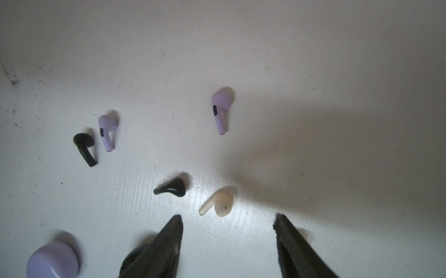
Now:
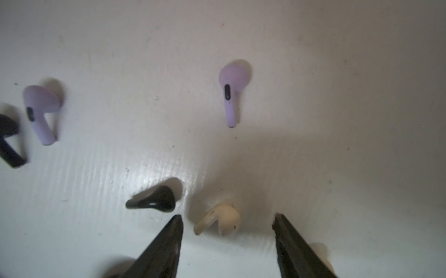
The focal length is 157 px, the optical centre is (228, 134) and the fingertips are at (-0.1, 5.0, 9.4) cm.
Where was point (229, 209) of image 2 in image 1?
[223, 196]
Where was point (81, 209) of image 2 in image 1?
[127, 195]
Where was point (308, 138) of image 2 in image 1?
[280, 140]
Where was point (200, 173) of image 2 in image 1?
[203, 168]
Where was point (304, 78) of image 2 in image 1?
[273, 95]
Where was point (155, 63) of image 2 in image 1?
[172, 95]
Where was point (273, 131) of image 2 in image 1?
[253, 136]
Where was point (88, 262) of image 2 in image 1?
[129, 234]
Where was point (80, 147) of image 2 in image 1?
[127, 152]
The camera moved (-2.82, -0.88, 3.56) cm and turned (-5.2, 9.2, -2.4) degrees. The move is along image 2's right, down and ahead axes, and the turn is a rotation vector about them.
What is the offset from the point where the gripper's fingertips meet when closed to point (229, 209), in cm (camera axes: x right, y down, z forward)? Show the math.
In image 1: (223, 196)
Lens distortion: small
With the camera's turn undone = (223, 196) rotated by (5.2, -9.2, 2.4) degrees = (196, 180)
Disparity in x = 196 - 229 = -33 px
Pixels from centre = 196 - 228 = -32 px
Depth = (focal length * move right - pixels from centre * move ahead) / disparity = (157 * (-2.82) - (-32) * 3.56) / (-33) = (-442.74 - (-113.92)) / (-33) = -328.82 / (-33) = 10.0 cm
Right of the camera ~ 0.0 cm
Down from the camera ~ 4.5 cm
Offset = (right, down, depth) - fingertips = (0.0, 4.5, 10.0) - (-0.1, 5.0, 9.4) = (0.1, -0.5, 0.6) cm
Between the fingers? maybe
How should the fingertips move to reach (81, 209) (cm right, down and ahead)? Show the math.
In image 1: (127, 195)
Lens distortion: small
With the camera's turn undone = (127, 195) rotated by (5.2, -9.2, 2.4) degrees = (88, 181)
Disparity in y = 181 - 209 = -28 px
Pixels from centre = 181 - 134 = 47 px
Depth = (focal length * move down - pixels from centre * move ahead) / disparity = (157 * (-0.88) - 47 * 3.56) / (-28) = (-138.16 - 167.32) / (-28) = -305.48 / (-28) = 10.9 cm
Right of the camera ~ -10.2 cm
Down from the camera ~ 4.9 cm
Offset = (right, down, depth) - fingertips = (-10.2, 4.9, 10.9) - (-0.1, 5.0, 9.4) = (-10.1, -0.1, 1.5) cm
Between the fingers? no
